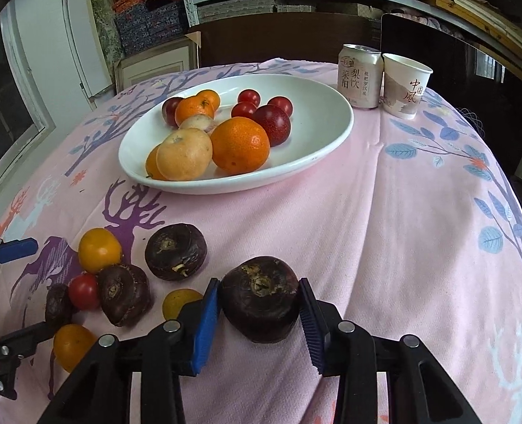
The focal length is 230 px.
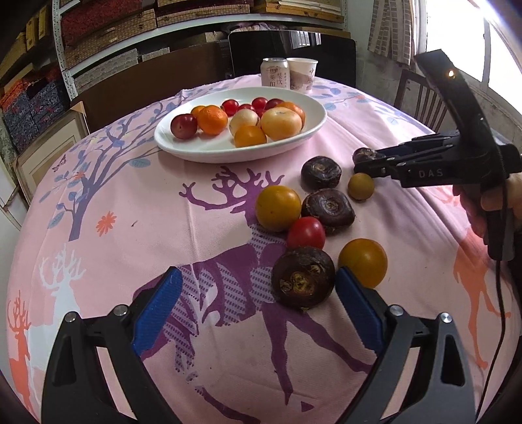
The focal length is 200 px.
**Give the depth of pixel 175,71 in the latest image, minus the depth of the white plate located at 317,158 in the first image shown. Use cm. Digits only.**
64.4

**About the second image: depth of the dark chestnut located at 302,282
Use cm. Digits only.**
11.0

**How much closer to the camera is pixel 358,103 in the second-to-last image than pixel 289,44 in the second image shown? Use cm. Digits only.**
159.9

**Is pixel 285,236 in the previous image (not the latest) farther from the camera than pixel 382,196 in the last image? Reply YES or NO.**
NO

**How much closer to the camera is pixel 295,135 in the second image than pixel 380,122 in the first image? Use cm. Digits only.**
4.1

